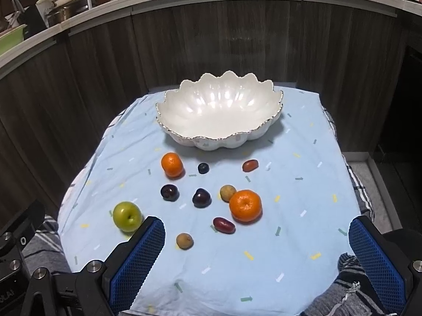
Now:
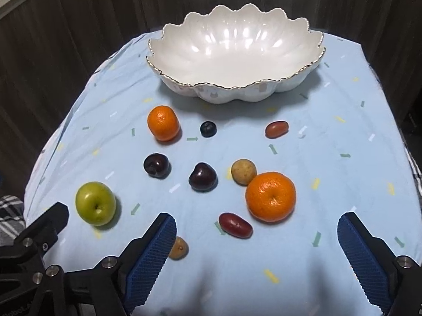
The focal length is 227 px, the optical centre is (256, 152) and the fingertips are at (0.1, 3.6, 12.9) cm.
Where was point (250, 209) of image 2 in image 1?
[233, 214]
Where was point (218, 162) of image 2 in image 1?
[211, 189]
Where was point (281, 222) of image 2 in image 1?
[253, 221]
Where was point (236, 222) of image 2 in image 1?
[224, 222]
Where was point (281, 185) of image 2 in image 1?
[250, 196]
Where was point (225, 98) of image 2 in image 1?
[213, 146]
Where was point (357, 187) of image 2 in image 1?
[307, 198]
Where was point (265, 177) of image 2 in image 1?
[241, 192]
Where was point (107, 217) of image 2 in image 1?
[137, 224]
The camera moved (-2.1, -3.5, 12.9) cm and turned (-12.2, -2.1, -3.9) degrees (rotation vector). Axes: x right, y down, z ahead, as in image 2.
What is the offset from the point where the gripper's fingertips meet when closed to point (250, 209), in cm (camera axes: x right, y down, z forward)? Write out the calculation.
Match in image 1: (233, 214)
Lens distortion: small
Corrected for the turn = (233, 214) rotated by (12.2, 2.1, 3.9) degrees = (240, 163)
Disparity in y = 163 − 209 = -46 px
Pixels from centre = 163 − 152 = 11 px
Depth = (focal length × move down − pixels from centre × move ahead) / disparity = (227 × (-3.5) − 11 × 12.9) / (-46) = (-794.5 − 141.9) / (-46) = -936.4 / (-46) = 20.4 cm
Right of the camera ≈ -0.5 cm
Down from the camera ≈ 5.3 cm
Offset = (right, down, depth) − fingertips = (-0.5, 5.3, 20.4) − (0.1, 3.6, 12.9) = (-0.6, 1.7, 7.5) cm
Between the fingers? no
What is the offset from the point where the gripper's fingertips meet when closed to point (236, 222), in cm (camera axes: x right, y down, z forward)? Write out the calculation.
Match in image 1: (224, 222)
Lens distortion: small
Corrected for the turn = (224, 222) rotated by (12.2, 2.1, 3.9) degrees = (231, 170)
Disparity in y = 170 − 222 = -52 px
Pixels from centre = 170 − 152 = 18 px
Depth = (focal length × move down − pixels from centre × move ahead) / disparity = (227 × (-3.5) − 18 × 12.9) / (-52) = (-794.5 − 232.2) / (-52) = -1026.7 / (-52) = 19.7 cm
Right of the camera ≈ -1.8 cm
Down from the camera ≈ 6.4 cm
Offset = (right, down, depth) − fingertips = (-1.8, 6.4, 19.7) − (0.1, 3.6, 12.9) = (-1.9, 2.8, 6.8) cm
Between the fingers? no
